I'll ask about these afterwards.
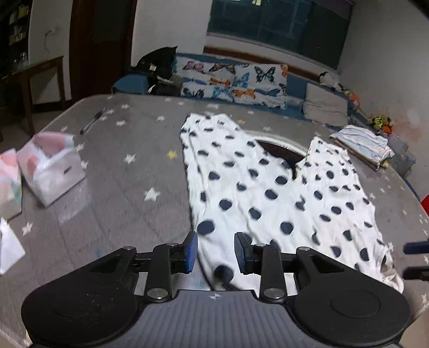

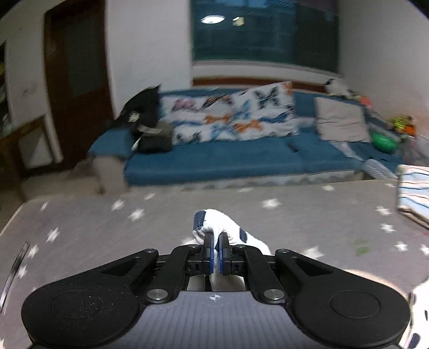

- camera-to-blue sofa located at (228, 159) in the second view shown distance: 123 cm.
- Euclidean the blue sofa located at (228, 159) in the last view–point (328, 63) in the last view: 243 cm.
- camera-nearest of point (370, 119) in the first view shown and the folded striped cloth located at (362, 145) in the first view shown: The folded striped cloth located at (362, 145) in the first view shown.
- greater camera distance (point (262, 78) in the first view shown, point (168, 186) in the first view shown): Point (262, 78) in the first view shown.
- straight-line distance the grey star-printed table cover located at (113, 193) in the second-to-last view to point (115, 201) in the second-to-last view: 2 cm.
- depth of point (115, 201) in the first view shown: 25 cm.
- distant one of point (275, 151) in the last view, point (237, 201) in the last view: Point (275, 151) in the last view.
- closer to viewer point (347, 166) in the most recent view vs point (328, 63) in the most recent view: Point (347, 166) in the most recent view.
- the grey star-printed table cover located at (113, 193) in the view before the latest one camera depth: 26 cm.
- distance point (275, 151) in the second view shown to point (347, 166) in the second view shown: 56 cm.
